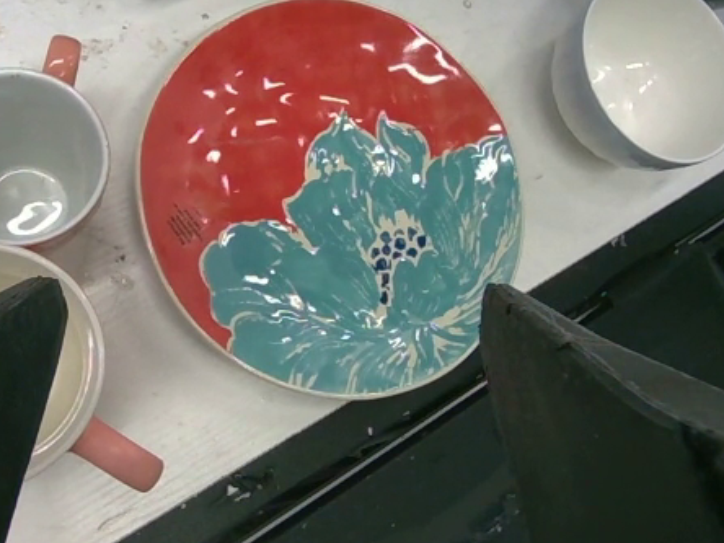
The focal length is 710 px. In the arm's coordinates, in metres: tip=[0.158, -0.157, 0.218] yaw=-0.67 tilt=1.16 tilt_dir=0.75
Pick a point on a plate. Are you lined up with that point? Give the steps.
Plate: at (330, 180)
Spot straight below the gripper: (146, 349)
Offset right in the image ≈ 0.091 m
Offset up in the image ≈ 0.093 m
Image right, in the arm's axes = (cos(yaw), sin(yaw)) = (cos(-0.67), sin(-0.67)) = (0.784, -0.621)
Image up, in the arm's axes = (-sin(yaw), cos(yaw)) = (0.621, 0.784)
Move = offset right × image right + offset up × image up = 0.091 × (0.784, -0.621) + 0.093 × (0.621, 0.784) = (0.129, 0.016) m
Target = tip + move = (0.158, -0.157) + (0.129, 0.016) = (0.287, -0.141) m
Length of the move = √(0.129² + 0.016²) = 0.130 m
Lined up (within 0.02 m)? 0.130 ≥ 0.02, so no
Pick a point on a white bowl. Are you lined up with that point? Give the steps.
White bowl: at (646, 62)
Spot straight below the gripper: (146, 349)
Offset right in the image ≈ 0.296 m
Offset up in the image ≈ 0.186 m
Image right, in the arm's axes = (cos(yaw), sin(yaw)) = (cos(-0.67), sin(-0.67)) = (0.784, -0.621)
Image up, in the arm's axes = (-sin(yaw), cos(yaw)) = (0.621, 0.784)
Move = offset right × image right + offset up × image up = 0.296 × (0.784, -0.621) + 0.186 × (0.621, 0.784) = (0.348, -0.038) m
Target = tip + move = (0.158, -0.157) + (0.348, -0.038) = (0.506, -0.195) m
Length of the move = √(0.348² + (-0.038)²) = 0.350 m
Lined up (within 0.02 m)? 0.350 ≥ 0.02, so no
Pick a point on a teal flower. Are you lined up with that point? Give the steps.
Teal flower: at (348, 286)
Spot straight below the gripper: (146, 349)
Offset right in the image ≈ 0.101 m
Offset up in the image ≈ 0.035 m
Image right, in the arm's axes = (cos(yaw), sin(yaw)) = (cos(-0.67), sin(-0.67)) = (0.784, -0.621)
Image up, in the arm's axes = (-sin(yaw), cos(yaw)) = (0.621, 0.784)
Move = offset right × image right + offset up × image up = 0.101 × (0.784, -0.621) + 0.035 × (0.621, 0.784) = (0.101, -0.035) m
Target = tip + move = (0.158, -0.157) + (0.101, -0.035) = (0.259, -0.192) m
Length of the move = √(0.101² + (-0.035)²) = 0.107 m
Lined up (within 0.02 m)? 0.107 ≥ 0.02, so no
